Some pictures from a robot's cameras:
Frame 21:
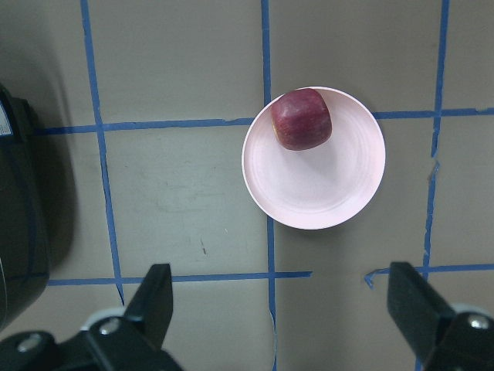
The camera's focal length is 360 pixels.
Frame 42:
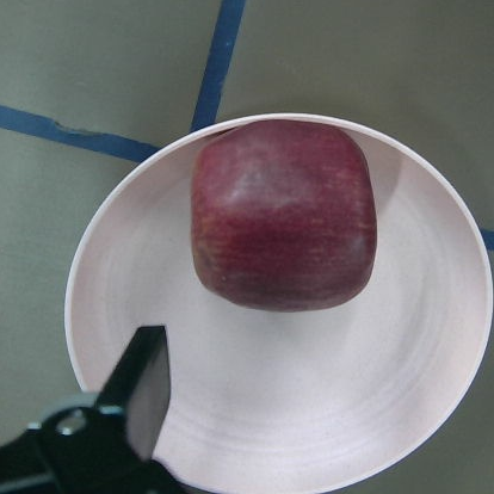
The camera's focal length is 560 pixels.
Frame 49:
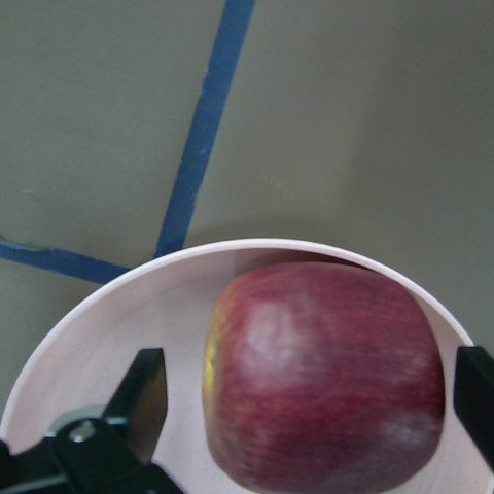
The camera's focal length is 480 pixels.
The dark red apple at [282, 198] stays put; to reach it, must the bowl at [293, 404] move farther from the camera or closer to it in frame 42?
closer

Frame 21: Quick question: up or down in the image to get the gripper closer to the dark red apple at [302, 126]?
up

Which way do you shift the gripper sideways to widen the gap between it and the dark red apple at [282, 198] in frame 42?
right

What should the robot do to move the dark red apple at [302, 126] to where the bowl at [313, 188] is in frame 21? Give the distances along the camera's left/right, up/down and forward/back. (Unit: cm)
right: 2.7 / down: 7.6 / forward: 9.3

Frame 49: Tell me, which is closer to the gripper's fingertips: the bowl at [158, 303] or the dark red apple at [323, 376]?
dark red apple

